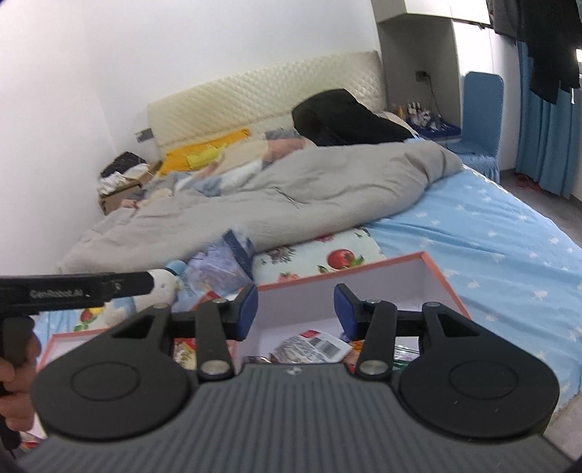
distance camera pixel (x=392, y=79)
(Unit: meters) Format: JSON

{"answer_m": 1.776}

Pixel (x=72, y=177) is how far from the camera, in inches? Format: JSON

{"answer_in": 53.4}

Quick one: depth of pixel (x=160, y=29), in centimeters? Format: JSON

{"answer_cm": 149.8}

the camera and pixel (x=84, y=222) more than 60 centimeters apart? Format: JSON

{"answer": true}

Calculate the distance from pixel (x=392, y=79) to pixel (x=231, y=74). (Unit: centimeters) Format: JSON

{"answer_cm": 122.6}

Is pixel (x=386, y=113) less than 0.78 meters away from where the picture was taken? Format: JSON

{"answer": false}

